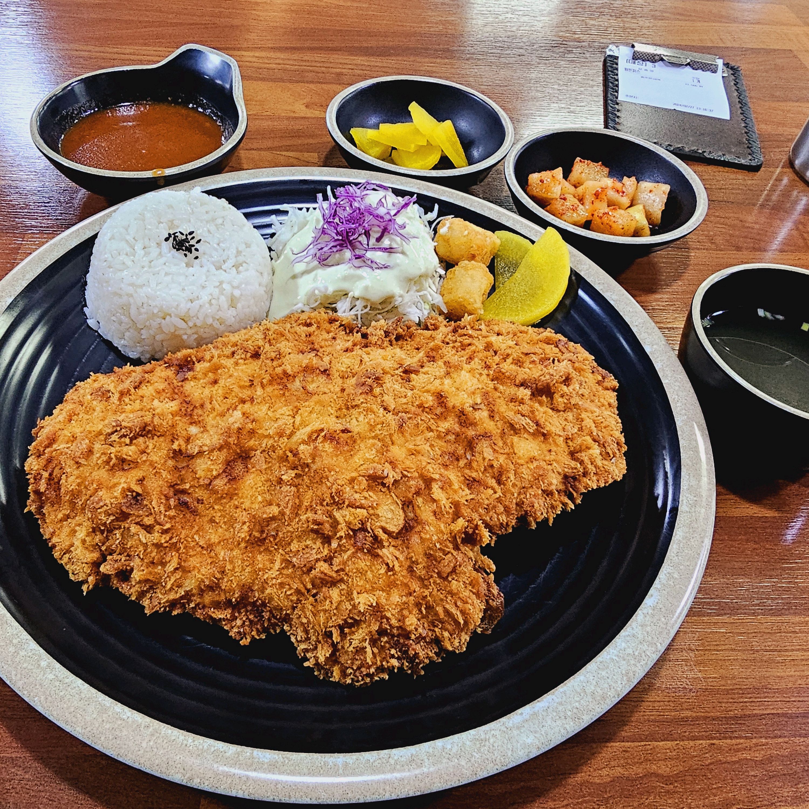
Query: Along whichever side is longest, how long is the fried pork cutlet?
A: 0.241 m
B: 0.476 m
C: 0.122 m
D: 0.938 m
Result: A
Query: What size is the small black bowl seen at [146, 83] along its longest edge?
A: 0.025 m
B: 0.071 m
C: 0.042 m
D: 0.121 m
Result: D
Query: Compute the real length of the yellow pickled radish in bowl seen at [412, 141].
A: 0.065 m
B: 0.108 m
Result: A
Query: how long the shredded purple cabbage in real life
A: 0.071 m
B: 0.046 m
Result: A
